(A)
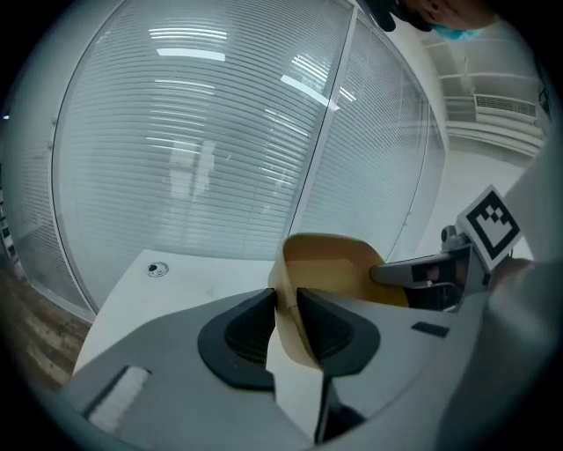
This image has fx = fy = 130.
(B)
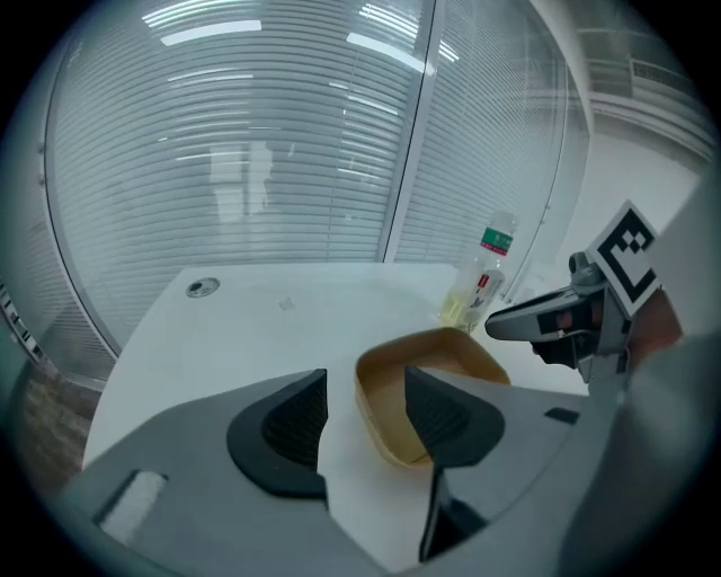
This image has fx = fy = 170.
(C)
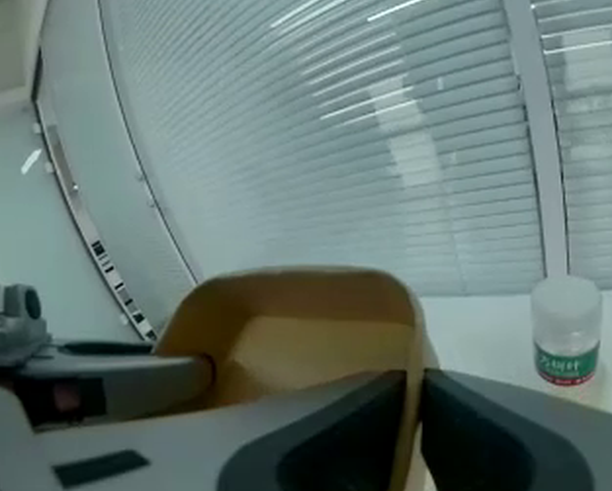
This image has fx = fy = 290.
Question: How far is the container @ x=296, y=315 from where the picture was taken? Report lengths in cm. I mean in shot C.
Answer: 18.5 centimetres.

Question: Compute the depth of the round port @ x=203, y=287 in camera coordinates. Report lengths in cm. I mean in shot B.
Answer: 24.6 centimetres.

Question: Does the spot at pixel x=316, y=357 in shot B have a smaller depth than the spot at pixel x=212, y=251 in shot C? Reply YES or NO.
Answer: YES.

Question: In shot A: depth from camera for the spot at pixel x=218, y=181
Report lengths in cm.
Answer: 37.2 centimetres.

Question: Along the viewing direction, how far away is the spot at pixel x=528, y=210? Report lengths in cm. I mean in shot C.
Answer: 33.6 centimetres.

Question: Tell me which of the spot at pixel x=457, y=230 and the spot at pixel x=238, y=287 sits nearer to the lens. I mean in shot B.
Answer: The spot at pixel x=238, y=287.

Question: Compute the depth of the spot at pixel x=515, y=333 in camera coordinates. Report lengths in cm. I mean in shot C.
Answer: 34.1 centimetres.

